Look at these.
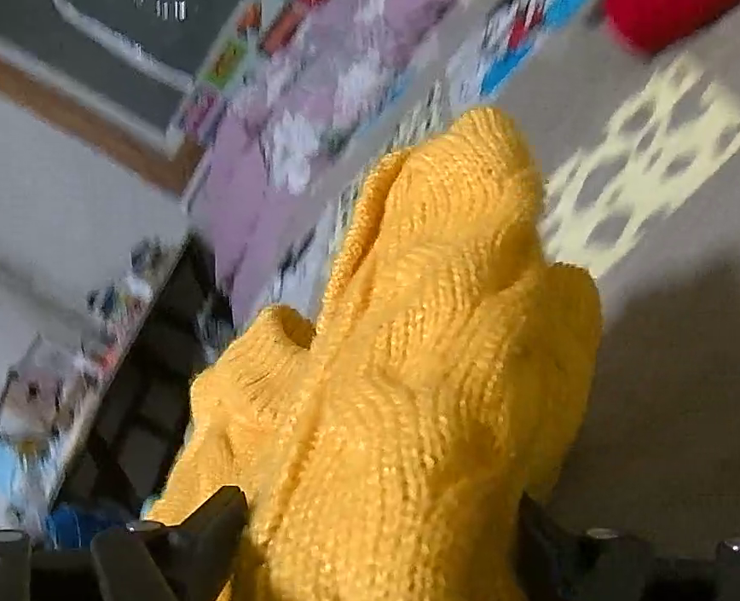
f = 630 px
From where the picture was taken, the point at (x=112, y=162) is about 1.99 m away.
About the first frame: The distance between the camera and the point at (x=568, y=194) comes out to 0.39 m.
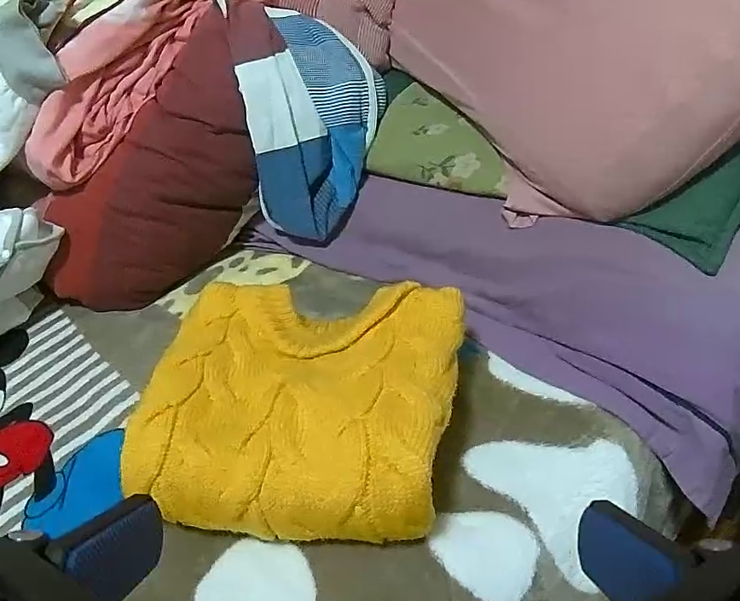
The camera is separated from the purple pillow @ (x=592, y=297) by 0.42 m.
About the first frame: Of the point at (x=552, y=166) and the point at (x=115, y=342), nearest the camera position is the point at (x=552, y=166).
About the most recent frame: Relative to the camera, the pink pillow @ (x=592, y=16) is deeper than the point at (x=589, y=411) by 0.09 m.
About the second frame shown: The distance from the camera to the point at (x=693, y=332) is 0.38 m.
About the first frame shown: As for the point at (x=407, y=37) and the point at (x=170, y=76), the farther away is the point at (x=170, y=76).
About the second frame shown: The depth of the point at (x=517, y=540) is 0.31 m.
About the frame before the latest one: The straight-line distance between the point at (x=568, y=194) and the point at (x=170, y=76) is 1.71 m.
